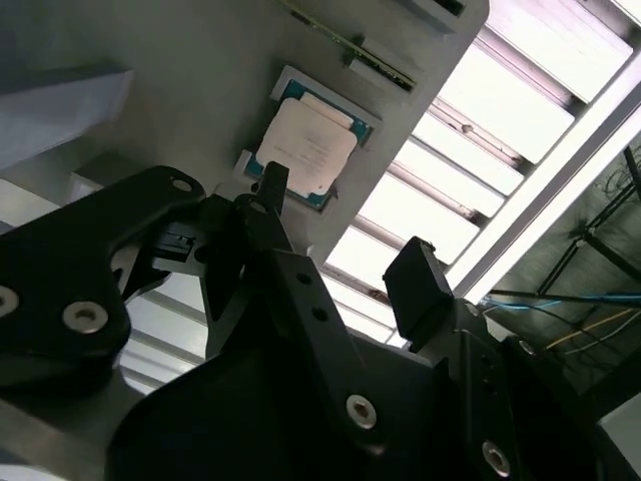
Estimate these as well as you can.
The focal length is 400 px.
How much farther than the surface at [439, 58] is the surface at [512, 245] from the camera? [centimeters] 5.5 centimeters
Depth of the surface at [208, 376] from the viewer? [centimeters] 6.6 centimeters
what is distance of the surface at [477, 365] to the camera
[centimeters] 8.7 centimeters
Distance of the surface at [636, 161] from camera < 200 centimeters? (Y/N) Y
I'm checking: the surface at [415, 154] further than 10 centimeters from the camera? (Y/N) Y
